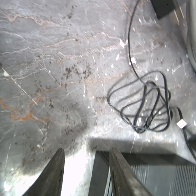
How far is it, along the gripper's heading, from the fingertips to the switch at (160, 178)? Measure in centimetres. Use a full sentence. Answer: In the gripper's forward direction, the gap from the tips to the switch at (160, 178) measures 0.7 cm.
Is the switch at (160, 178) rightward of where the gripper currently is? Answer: yep
